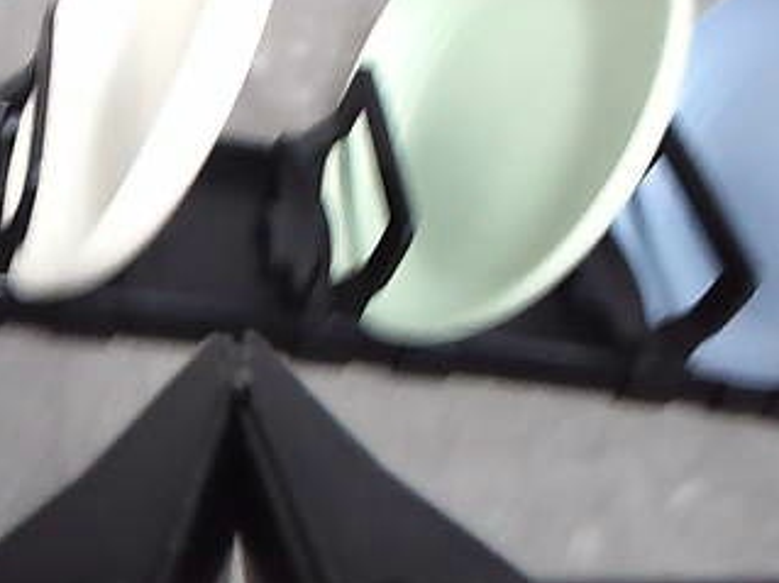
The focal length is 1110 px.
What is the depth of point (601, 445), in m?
0.46
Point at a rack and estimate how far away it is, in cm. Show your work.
Position in the image: (240, 257)
Edges: (333, 361), (366, 72)
Span in pixels = √((366 - 333)² + (361 - 72)²) = 291 px
Actual span ≈ 12.7 cm
Distance = focal length · actual span / span in pixels = 1110 · 12.7 / 291 = 48.4 cm
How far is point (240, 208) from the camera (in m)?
0.50
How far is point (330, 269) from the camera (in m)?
0.46
